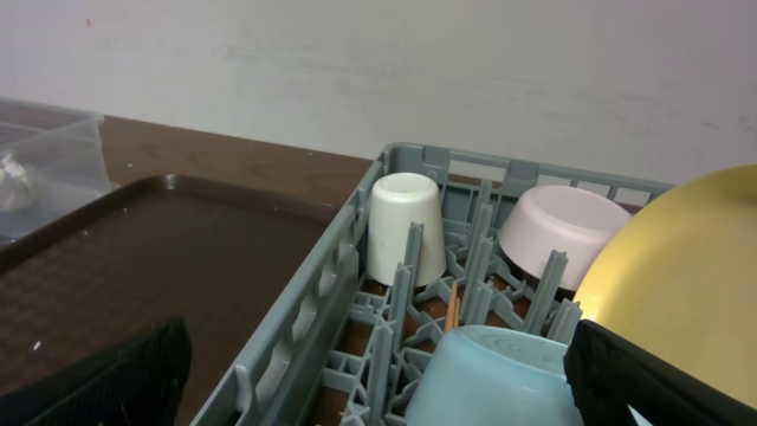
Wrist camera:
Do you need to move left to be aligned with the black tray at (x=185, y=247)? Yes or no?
Yes.

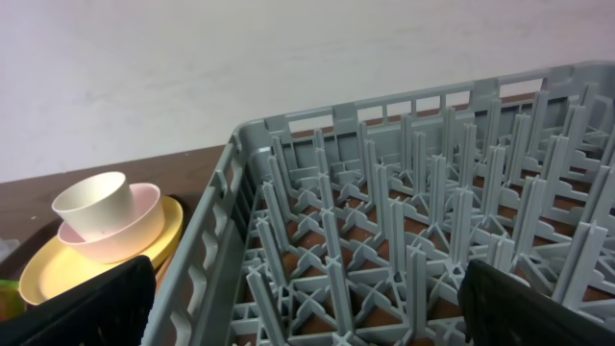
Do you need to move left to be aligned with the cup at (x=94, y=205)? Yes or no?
Yes.

